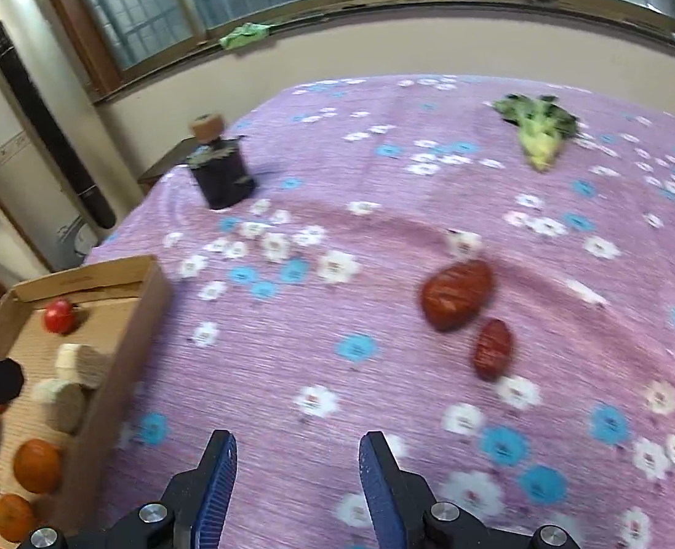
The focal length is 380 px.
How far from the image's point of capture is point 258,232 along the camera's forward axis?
0.959ft

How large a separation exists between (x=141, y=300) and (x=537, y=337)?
0.245 meters

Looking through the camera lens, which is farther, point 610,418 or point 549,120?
point 549,120

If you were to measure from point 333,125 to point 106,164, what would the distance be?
5.457 ft

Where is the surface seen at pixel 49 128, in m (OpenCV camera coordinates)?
(-1.278, -0.761, 1.292)

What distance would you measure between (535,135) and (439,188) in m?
0.126

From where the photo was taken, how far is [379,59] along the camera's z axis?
1.142 metres

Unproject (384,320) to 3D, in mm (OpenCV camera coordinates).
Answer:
(27, 26, 216)

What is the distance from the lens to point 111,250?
35.6cm

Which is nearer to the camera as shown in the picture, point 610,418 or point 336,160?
point 610,418

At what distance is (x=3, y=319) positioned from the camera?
0.881ft

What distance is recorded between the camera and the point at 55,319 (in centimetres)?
25.6

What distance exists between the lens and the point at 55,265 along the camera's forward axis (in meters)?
1.696

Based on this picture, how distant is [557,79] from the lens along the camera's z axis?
933mm

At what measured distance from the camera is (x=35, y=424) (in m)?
0.199

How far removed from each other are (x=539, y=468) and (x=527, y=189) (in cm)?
22.5

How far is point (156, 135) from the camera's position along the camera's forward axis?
5.602 ft

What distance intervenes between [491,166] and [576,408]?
23.7 cm

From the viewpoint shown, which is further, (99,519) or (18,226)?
(18,226)

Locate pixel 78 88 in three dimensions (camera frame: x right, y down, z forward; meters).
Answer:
(-1.213, -1.004, 1.393)

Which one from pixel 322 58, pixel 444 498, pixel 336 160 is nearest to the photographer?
pixel 444 498

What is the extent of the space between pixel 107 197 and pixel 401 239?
73.73 inches

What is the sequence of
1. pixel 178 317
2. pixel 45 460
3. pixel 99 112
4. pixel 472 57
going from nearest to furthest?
pixel 45 460 → pixel 178 317 → pixel 472 57 → pixel 99 112
